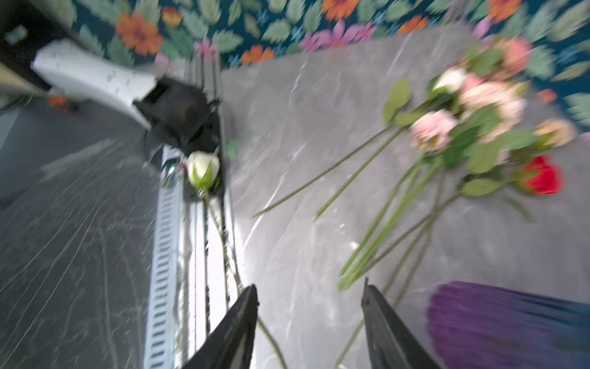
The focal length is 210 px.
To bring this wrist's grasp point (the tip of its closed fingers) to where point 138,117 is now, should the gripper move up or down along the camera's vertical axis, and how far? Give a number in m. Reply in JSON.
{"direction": "up", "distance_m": 0.133}

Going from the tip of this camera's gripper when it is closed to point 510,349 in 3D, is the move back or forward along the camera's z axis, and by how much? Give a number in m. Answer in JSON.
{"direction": "forward", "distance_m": 0.079}

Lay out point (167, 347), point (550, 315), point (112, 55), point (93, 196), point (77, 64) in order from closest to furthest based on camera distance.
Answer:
point (550, 315)
point (167, 347)
point (77, 64)
point (93, 196)
point (112, 55)

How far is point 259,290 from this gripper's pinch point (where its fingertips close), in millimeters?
253

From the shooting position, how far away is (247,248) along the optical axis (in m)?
0.339

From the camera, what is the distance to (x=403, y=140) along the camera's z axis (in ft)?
1.392

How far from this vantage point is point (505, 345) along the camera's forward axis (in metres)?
0.178

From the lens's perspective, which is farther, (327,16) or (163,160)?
(327,16)

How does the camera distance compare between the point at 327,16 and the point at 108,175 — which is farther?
the point at 327,16

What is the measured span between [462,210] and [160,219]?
525 millimetres

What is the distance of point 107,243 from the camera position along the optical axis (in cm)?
34.6

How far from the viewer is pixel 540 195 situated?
36.4 centimetres

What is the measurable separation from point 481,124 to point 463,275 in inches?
9.31

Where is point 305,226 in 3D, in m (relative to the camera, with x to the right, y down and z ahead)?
(-0.005, 0.078, 0.352)

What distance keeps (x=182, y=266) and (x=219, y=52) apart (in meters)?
0.527

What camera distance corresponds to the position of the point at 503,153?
13.22 inches

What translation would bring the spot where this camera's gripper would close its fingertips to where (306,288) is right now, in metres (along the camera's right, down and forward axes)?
(-0.003, 0.105, 0.217)

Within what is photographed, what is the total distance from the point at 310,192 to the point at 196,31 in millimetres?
497

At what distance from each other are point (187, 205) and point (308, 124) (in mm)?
281

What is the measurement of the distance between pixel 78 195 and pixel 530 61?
3.360 feet

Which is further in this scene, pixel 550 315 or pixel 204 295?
pixel 204 295

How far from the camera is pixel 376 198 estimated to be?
37.0 centimetres

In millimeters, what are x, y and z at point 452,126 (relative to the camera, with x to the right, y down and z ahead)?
(250, -85, 362)

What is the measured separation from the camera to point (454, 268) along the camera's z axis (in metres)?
0.317

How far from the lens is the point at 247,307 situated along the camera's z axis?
3.36 inches

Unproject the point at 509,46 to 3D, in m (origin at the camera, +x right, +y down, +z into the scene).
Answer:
(0.417, -0.258, 0.429)

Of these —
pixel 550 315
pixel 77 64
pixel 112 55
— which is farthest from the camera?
pixel 112 55
